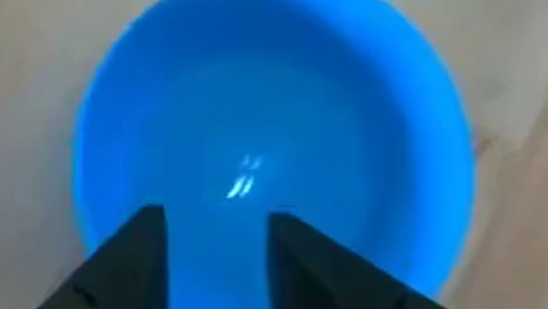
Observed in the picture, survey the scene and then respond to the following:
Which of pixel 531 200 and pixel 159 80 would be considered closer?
pixel 159 80

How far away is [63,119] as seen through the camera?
0.207 m

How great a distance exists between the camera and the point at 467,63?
0.816 feet

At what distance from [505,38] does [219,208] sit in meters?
0.132

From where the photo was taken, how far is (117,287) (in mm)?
74

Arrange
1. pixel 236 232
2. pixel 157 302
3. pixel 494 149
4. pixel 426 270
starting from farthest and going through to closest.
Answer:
pixel 494 149, pixel 236 232, pixel 426 270, pixel 157 302

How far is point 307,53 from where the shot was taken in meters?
0.205

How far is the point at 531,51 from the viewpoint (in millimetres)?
256

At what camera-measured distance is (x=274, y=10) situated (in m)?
0.190

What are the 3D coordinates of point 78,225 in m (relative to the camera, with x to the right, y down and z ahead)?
(-0.068, 0.025, 0.206)

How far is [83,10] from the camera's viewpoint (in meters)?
0.212

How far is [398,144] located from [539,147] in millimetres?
76

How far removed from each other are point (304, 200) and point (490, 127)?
0.265ft

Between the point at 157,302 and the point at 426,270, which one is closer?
the point at 157,302

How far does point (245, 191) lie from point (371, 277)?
5.39 inches

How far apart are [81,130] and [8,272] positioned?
0.070 metres

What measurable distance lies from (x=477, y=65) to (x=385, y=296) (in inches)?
7.52

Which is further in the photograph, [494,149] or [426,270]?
[494,149]

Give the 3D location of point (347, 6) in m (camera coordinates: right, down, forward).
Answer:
(0.021, -0.044, 0.186)

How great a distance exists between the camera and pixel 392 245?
0.675 ft

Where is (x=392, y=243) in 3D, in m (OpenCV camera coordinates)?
(0.037, 0.029, 0.206)

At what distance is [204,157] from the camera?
8.44 inches

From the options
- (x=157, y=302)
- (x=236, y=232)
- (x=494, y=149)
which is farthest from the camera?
(x=494, y=149)
